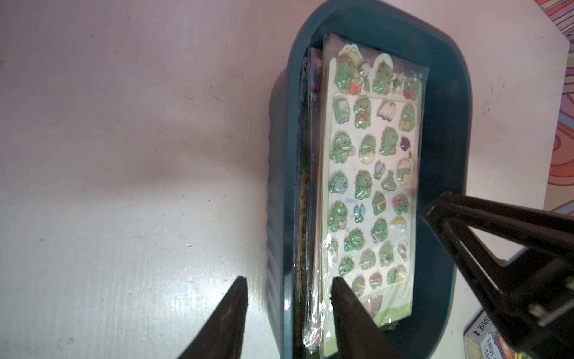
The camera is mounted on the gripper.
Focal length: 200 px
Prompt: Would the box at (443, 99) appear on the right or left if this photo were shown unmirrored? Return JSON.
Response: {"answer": "right"}

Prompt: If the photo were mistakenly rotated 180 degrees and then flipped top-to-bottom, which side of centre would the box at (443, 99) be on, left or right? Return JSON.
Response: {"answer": "left"}

